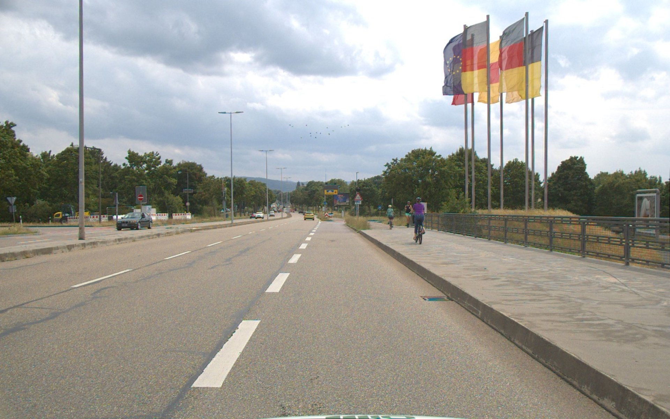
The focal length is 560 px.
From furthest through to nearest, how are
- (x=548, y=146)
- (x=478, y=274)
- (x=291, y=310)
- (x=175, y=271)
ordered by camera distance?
(x=548, y=146) > (x=175, y=271) > (x=478, y=274) > (x=291, y=310)

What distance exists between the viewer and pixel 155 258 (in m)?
16.5

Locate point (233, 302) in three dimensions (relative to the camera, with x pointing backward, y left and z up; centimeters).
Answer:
(-938, 178, -153)

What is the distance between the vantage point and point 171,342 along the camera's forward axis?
659cm

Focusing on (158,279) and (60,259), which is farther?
(60,259)

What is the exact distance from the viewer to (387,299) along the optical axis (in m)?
9.94

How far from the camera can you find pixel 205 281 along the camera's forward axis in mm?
11944

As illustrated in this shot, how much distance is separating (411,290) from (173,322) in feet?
16.1

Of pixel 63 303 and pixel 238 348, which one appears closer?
pixel 238 348

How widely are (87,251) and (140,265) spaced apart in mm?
4444

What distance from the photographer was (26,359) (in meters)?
5.76

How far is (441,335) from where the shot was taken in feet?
23.4

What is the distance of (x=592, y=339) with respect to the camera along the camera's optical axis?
5919mm

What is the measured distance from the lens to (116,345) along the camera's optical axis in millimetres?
6366

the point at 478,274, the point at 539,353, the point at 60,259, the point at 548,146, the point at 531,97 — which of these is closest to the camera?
the point at 539,353

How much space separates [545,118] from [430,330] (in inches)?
2167

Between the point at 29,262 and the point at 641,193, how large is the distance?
80880 mm

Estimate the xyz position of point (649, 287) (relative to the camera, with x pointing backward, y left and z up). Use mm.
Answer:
(-9308, -5098, -1279)

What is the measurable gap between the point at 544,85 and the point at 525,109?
4550 millimetres

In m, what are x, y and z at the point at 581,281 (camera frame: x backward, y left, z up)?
(-10.53, -4.51, -1.34)

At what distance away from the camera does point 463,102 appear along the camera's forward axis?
62822 millimetres

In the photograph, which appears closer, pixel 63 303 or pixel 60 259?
pixel 63 303

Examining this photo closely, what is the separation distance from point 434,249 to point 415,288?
717 cm
